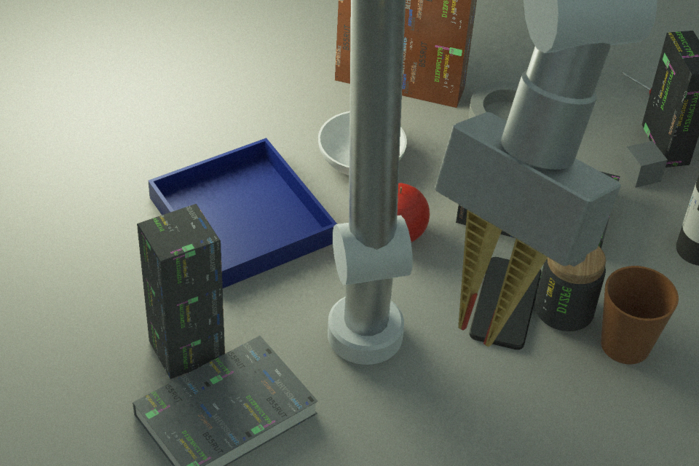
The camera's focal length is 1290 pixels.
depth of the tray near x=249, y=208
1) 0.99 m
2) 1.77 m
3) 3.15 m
2)
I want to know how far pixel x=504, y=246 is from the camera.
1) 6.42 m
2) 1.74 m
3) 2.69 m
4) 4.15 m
2)
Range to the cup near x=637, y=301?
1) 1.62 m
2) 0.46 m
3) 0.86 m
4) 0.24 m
1)
